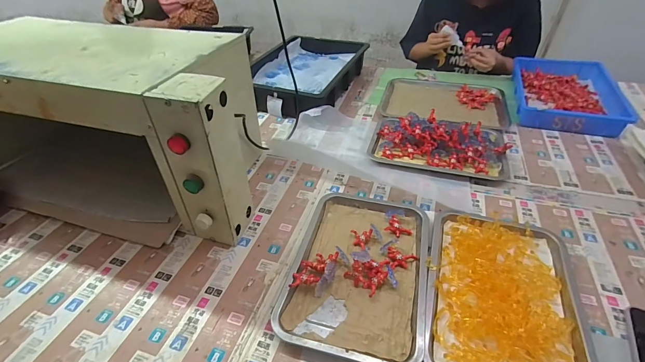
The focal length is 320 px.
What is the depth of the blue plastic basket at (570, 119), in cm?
94.4
